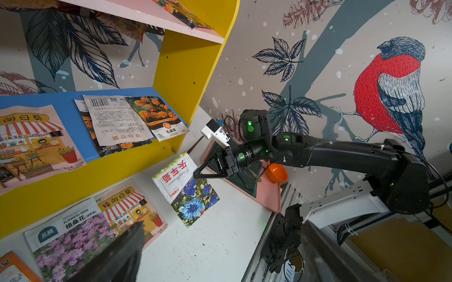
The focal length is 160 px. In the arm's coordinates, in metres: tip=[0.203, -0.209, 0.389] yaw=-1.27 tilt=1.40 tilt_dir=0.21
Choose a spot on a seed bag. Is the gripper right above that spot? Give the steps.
Seed bag: pixel (186, 190)
Where the gripper would land: below the picture
Error right in the picture ~ 0.024 m
Error up in the picture ~ 0.192 m
Picture right, in the arm's axes = (cos(yaw), sin(yaw)) = (cos(-1.27), sin(-1.27)) = (0.296, -0.955)
Picture up, in the arm's axes = (-sin(yaw), cos(yaw)) = (0.955, 0.296)
Move = error right * picture right + error up * picture up = 0.024 * (0.296, -0.955) + 0.192 * (0.955, 0.296) = (0.190, 0.034) m
Target = tip + move = (0.203, -0.209) + (0.190, 0.034) = (0.393, -0.175) m
Length of the move = sqrt(0.190**2 + 0.034**2) = 0.193 m
Lined up (within 0.02 m)? 0.193 >= 0.02, so no
